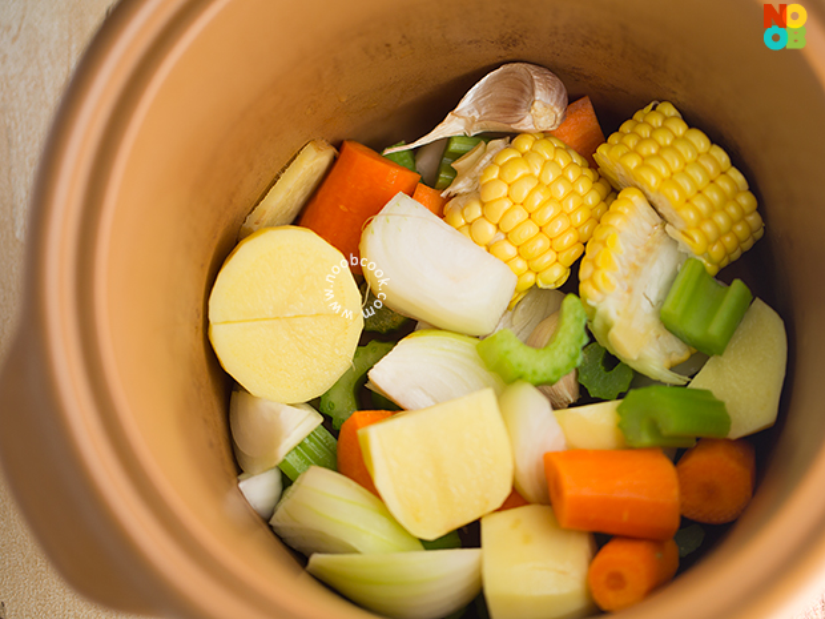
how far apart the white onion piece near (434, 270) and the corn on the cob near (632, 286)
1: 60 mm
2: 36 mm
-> 1: 60 mm
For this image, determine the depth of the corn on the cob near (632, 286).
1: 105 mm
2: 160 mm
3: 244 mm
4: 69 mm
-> 3: 244 mm
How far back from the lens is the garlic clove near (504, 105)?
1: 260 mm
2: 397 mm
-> 1: 260 mm
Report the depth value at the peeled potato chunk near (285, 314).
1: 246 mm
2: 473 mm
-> 1: 246 mm
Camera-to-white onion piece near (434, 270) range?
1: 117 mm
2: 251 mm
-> 2: 251 mm
